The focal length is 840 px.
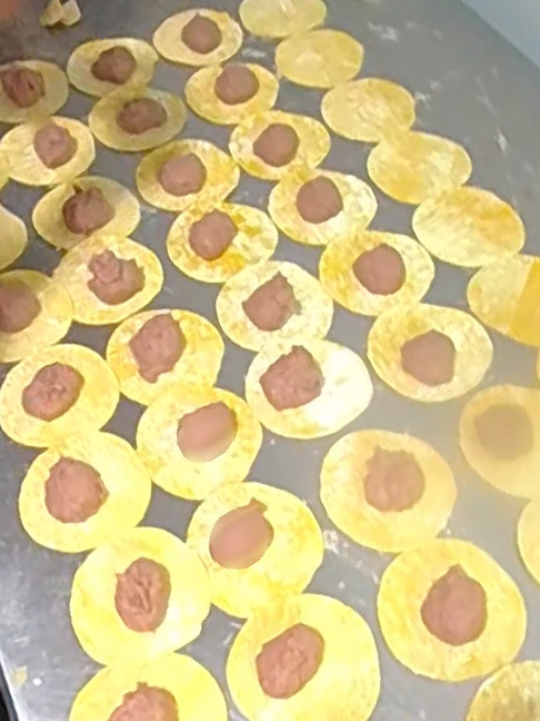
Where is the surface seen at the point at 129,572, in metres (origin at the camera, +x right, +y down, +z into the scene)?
(-0.082, 0.123, 0.482)

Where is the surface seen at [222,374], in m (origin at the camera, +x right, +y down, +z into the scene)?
(-0.033, 0.010, 0.588)

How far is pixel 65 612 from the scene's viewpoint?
488mm

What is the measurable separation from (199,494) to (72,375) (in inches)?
4.86

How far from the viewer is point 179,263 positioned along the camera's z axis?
64.9cm

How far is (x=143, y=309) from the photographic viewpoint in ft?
2.024

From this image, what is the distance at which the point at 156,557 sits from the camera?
1.663 feet

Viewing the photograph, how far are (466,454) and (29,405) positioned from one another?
0.956 feet

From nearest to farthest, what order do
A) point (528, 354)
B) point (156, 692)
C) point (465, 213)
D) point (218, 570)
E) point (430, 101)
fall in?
point (156, 692) → point (218, 570) → point (528, 354) → point (465, 213) → point (430, 101)

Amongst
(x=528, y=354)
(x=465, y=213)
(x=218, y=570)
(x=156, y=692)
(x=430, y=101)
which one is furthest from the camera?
(x=430, y=101)

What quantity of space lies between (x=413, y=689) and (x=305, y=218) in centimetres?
36.5

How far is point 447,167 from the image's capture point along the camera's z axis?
711mm

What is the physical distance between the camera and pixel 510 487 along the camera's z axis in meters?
0.533

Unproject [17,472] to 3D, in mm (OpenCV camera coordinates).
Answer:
(-165, 73, 540)

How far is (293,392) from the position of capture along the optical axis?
563 millimetres

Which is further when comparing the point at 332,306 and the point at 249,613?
the point at 332,306

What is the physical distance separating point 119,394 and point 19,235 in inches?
6.91

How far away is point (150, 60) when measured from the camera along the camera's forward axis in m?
0.784

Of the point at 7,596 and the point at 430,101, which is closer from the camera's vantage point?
the point at 7,596

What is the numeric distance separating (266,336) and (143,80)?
12.18 inches

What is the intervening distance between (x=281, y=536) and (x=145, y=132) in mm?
388

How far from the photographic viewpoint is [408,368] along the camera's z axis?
0.587 metres

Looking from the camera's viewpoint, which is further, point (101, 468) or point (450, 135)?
point (450, 135)
